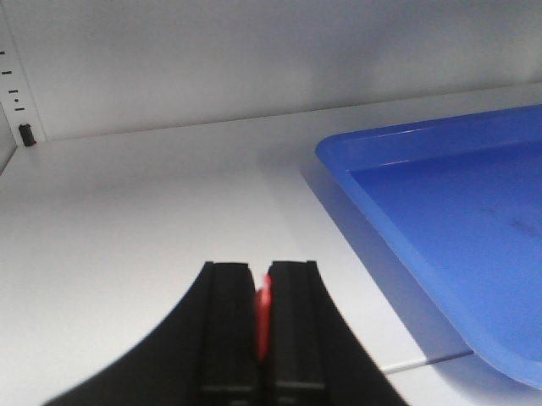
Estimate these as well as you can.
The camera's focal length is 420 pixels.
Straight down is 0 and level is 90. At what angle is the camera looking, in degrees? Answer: Around 56 degrees.
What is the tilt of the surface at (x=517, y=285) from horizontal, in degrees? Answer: Around 0 degrees.
